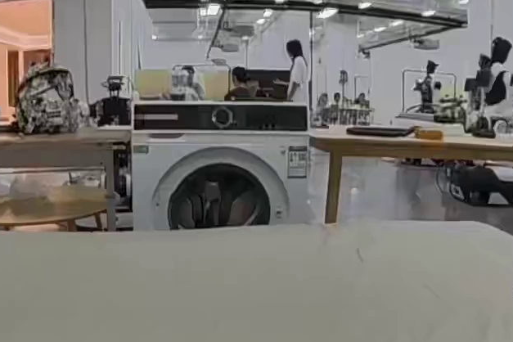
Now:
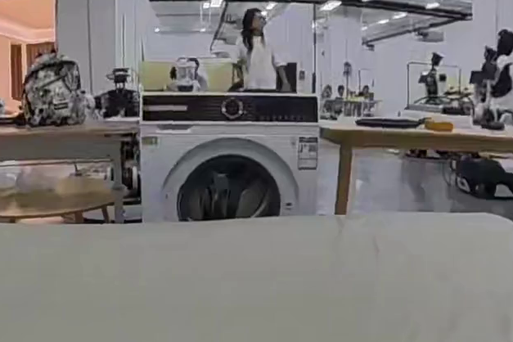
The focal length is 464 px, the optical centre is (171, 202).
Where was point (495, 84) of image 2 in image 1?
[489, 92]
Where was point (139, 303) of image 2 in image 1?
[124, 309]
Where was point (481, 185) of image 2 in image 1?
[475, 192]
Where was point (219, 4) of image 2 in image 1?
[216, 11]
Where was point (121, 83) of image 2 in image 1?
[115, 91]
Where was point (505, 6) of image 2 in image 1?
[500, 14]
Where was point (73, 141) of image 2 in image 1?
[66, 149]
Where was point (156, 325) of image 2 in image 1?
[139, 331]
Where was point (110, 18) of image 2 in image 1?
[106, 25]
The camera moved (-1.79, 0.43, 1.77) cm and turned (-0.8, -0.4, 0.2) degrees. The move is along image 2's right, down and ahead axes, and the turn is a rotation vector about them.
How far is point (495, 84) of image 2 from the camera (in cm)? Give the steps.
Match in image 1: (489, 92)
Lens distortion: too large to triangulate
Depth by eye ~ 350.5 cm
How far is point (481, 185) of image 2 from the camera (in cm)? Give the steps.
Match in image 1: (475, 192)
Lens distortion: too large to triangulate
Depth by eye ~ 360.5 cm
